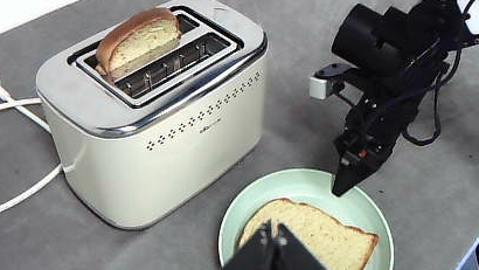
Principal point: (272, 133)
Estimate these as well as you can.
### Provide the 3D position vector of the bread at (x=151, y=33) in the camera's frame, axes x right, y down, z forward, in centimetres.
(-12.9, -10.7, 56.2)

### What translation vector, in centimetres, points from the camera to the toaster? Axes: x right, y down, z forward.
(-12.7, 0.6, 52.1)

